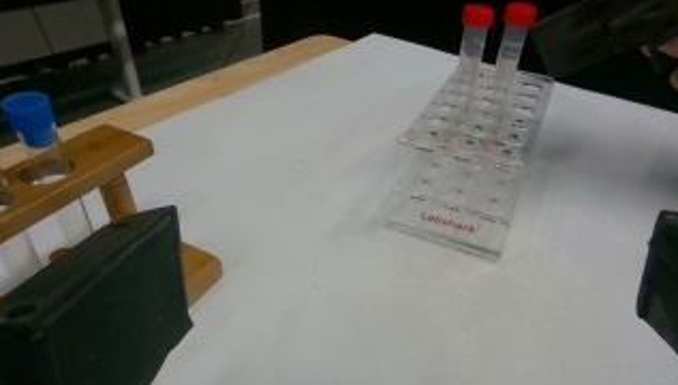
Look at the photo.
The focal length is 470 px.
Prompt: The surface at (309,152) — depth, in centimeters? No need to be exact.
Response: Approximately 41 centimeters.

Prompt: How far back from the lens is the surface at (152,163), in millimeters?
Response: Approximately 388 millimeters.

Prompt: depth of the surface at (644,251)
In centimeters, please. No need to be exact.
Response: Approximately 31 centimeters.

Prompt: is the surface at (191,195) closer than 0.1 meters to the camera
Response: No.

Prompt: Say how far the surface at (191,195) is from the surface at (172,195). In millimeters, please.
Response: Approximately 14 millimeters.

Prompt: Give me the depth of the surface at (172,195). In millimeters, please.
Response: Approximately 352 millimeters.

